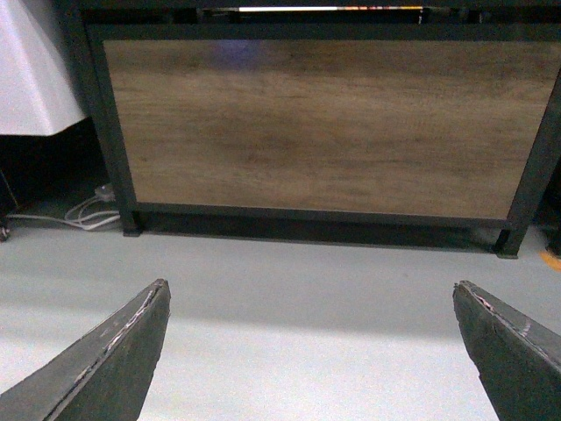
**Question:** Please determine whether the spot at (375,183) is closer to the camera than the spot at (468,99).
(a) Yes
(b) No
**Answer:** b

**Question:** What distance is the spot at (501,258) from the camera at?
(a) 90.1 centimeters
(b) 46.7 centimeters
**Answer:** a

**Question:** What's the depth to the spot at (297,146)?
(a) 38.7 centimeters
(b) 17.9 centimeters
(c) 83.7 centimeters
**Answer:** c

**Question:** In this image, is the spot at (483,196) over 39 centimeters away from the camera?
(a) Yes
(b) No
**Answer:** a

